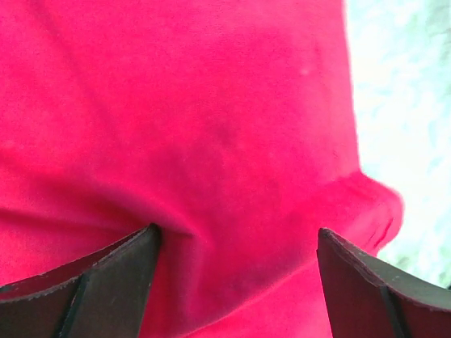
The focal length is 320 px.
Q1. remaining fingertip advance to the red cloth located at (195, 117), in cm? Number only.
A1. 4.3

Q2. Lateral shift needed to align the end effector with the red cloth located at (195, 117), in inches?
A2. 0.8 to the left

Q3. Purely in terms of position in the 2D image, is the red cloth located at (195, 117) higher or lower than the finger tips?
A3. higher

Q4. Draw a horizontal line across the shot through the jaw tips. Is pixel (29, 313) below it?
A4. yes

